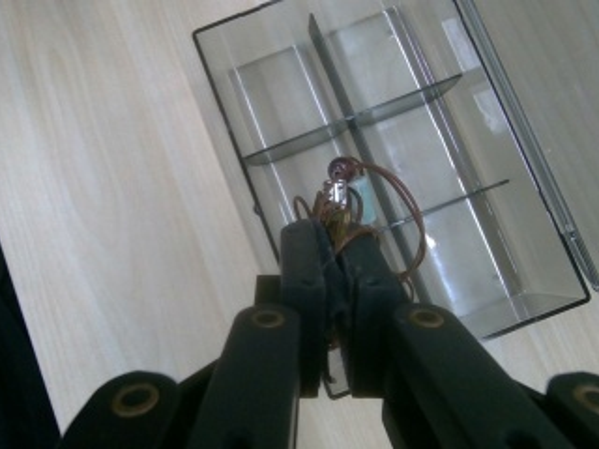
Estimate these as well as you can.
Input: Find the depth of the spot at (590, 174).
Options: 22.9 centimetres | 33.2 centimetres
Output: 22.9 centimetres
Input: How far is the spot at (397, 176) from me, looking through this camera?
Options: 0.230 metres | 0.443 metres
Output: 0.230 metres
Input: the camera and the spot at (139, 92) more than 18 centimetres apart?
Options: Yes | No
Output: Yes
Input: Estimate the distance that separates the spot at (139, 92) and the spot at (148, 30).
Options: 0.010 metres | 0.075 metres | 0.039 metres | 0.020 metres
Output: 0.039 metres
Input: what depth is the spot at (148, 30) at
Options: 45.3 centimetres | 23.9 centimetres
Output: 23.9 centimetres
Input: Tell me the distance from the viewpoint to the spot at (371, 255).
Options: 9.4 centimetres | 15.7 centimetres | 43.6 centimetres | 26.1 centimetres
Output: 9.4 centimetres
